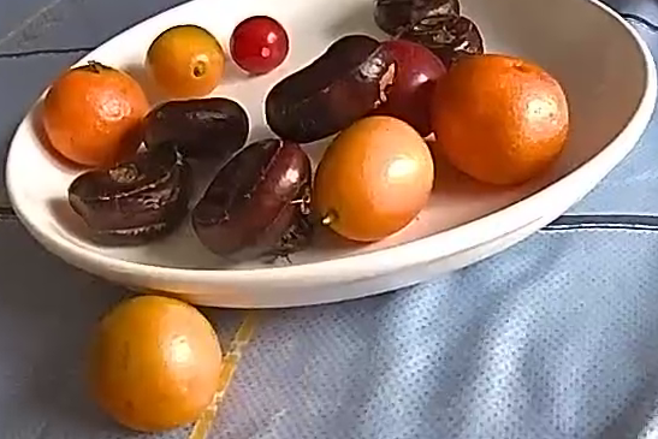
- whats closer to the camera the white plate located at x=559, y=28 or the dark fruit located at x=353, y=77
Answer in a sentence.
- Of the white plate located at x=559, y=28 and the dark fruit located at x=353, y=77, the camera is closer to the dark fruit.
